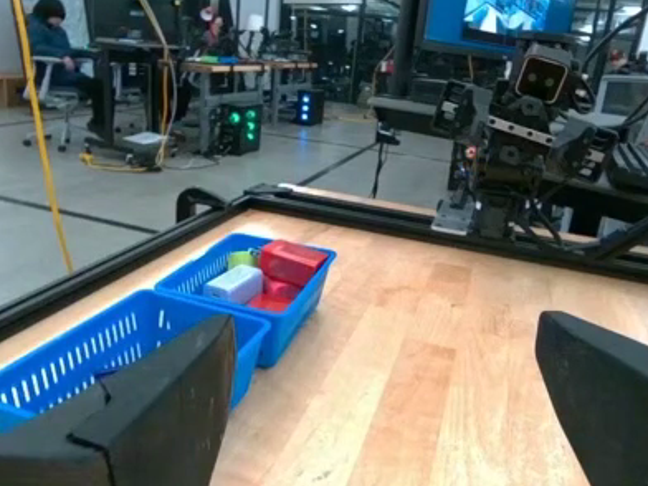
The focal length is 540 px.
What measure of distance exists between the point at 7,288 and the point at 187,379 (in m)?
2.49

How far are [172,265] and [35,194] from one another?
9.857 feet

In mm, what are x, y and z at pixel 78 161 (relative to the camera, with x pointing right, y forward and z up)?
(-1802, 3950, 602)

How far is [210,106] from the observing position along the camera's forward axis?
13.658 ft

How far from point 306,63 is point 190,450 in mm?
5057

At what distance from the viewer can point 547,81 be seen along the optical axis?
1.804ft

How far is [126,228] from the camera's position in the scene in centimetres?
279.2

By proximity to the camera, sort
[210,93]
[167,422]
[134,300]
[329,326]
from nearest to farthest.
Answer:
[167,422]
[134,300]
[329,326]
[210,93]

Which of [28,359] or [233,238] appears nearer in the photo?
[28,359]

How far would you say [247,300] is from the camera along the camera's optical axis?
48.7 centimetres

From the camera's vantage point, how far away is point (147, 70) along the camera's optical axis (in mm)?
4003

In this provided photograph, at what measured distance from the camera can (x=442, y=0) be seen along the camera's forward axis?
1.03 m

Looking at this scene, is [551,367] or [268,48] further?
[268,48]

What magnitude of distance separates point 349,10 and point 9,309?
4.91 meters

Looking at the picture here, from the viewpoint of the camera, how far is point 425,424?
0.39 meters

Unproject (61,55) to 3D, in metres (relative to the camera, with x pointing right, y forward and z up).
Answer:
(-1.999, 4.087, 1.433)

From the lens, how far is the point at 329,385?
42.6 cm

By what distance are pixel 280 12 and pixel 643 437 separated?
539.5cm

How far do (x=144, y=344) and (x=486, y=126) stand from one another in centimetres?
40.0

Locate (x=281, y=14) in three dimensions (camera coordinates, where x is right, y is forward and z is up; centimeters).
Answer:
(-39.3, 499.1, 214.6)

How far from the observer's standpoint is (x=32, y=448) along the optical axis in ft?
0.19

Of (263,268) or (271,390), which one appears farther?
(263,268)

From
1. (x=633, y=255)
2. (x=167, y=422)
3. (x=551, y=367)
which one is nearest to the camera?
(x=167, y=422)
